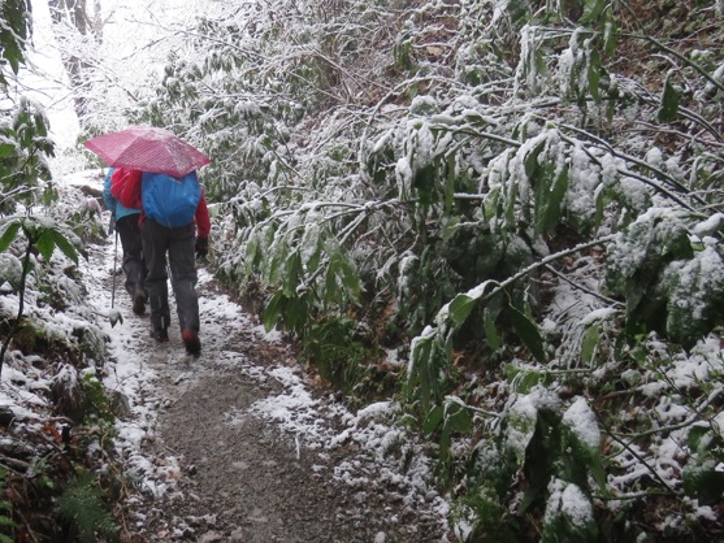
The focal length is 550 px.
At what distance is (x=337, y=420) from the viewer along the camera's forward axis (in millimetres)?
4121

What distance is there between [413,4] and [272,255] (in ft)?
12.9

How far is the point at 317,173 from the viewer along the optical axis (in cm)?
453

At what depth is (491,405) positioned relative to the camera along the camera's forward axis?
10.8 ft

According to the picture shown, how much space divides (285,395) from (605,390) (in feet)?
8.15

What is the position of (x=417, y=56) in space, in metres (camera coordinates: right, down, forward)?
(0.51, -2.01, 5.03)

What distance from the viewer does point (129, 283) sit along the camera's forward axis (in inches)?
251

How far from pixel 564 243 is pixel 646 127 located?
909 mm

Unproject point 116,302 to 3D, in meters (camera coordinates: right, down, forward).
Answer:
(-3.17, 0.39, 6.89)

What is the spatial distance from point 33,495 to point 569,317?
2865 millimetres

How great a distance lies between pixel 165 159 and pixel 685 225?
431cm

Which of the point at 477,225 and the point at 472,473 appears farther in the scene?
the point at 477,225

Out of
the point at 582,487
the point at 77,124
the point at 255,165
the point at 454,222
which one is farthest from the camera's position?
the point at 77,124

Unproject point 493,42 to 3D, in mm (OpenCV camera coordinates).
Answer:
(889, -1571, 3722)

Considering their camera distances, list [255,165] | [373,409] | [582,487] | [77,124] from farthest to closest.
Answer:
[77,124] → [255,165] → [373,409] → [582,487]

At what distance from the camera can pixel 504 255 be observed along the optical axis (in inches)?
119

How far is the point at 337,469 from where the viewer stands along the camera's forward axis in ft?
11.9

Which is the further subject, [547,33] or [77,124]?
[77,124]

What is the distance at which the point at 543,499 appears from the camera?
239cm

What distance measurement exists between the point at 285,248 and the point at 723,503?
6.85ft

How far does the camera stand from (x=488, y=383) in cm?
346

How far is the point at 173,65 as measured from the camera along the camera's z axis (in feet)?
22.1

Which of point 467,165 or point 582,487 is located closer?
point 582,487
